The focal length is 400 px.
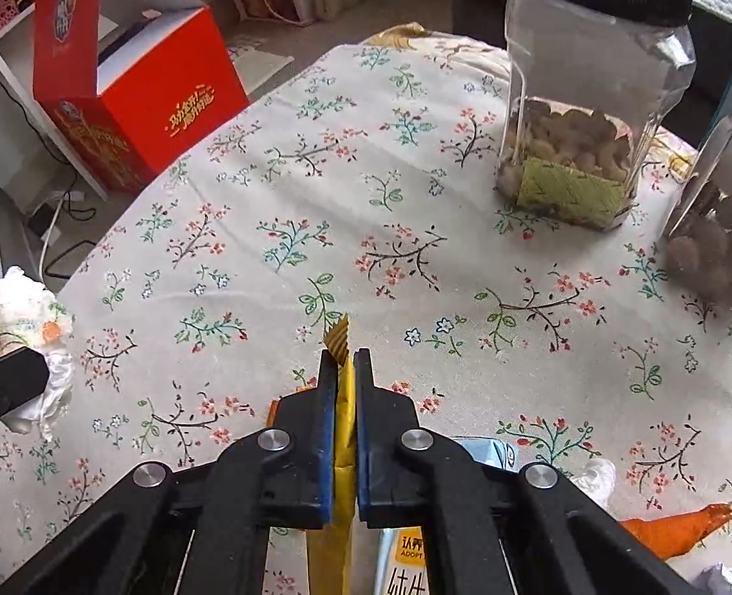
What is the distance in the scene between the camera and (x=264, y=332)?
227 mm

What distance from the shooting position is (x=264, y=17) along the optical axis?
0.976 m

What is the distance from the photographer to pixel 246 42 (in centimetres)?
93.9

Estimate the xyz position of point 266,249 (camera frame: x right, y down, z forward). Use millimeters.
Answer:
(-65, -31, 255)

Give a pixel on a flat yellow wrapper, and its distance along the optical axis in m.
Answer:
(344,423), 0.094 m

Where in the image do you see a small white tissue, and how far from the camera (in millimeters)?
(594, 478), 141 millimeters

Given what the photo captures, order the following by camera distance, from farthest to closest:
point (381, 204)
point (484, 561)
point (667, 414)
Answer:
point (381, 204) → point (667, 414) → point (484, 561)

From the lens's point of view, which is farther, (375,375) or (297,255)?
(297,255)

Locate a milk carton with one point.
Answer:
(405,586)

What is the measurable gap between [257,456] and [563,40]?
7.38 inches

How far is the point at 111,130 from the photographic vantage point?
0.477 metres

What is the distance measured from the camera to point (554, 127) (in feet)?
0.584

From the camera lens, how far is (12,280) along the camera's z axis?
4.48 inches

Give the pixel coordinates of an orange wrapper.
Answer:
(676, 530)

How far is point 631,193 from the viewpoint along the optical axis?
195 mm

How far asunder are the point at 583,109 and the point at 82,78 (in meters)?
0.604

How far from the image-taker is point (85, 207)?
2.344 feet

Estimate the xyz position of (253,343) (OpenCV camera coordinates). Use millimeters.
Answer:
(-65, 27, 226)

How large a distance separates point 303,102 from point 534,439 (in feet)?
1.046

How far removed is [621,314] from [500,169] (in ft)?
0.390

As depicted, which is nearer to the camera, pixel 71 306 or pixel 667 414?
pixel 667 414
